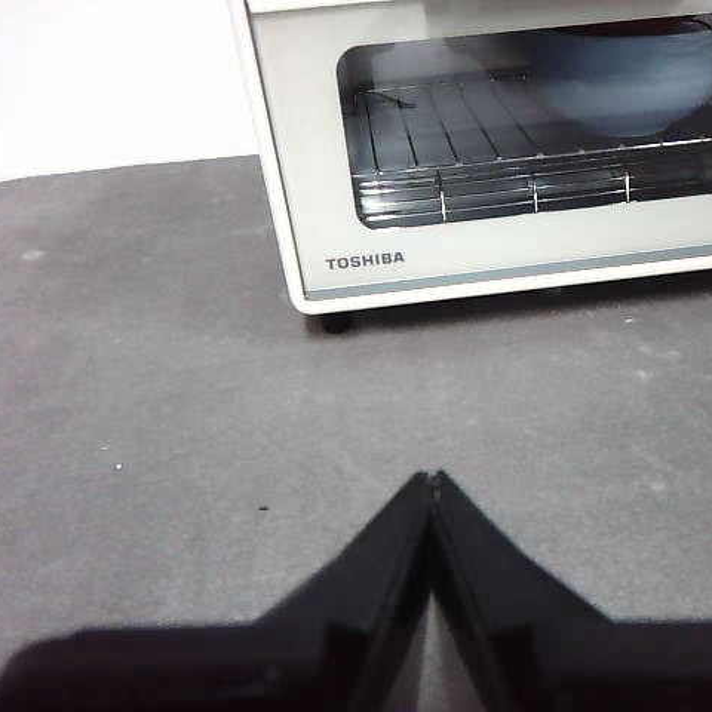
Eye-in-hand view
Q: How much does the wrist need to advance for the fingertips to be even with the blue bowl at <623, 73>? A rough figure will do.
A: Around 24 centimetres
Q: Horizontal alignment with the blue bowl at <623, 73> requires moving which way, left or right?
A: Right
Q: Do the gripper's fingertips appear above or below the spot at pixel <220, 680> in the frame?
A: Above
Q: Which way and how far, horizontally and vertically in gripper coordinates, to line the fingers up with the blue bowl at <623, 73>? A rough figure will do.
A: Right 9 centimetres, up 8 centimetres
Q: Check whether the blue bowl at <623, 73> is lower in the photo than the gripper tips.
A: No
